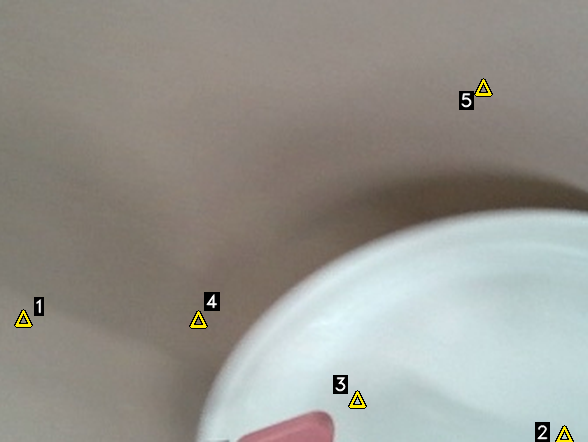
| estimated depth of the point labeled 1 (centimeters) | 23.0 |
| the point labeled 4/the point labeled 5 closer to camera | point labeled 5 |
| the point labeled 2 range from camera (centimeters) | 21.8 |
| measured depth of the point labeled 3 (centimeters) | 21.9 |
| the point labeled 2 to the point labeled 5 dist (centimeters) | 11.9 |
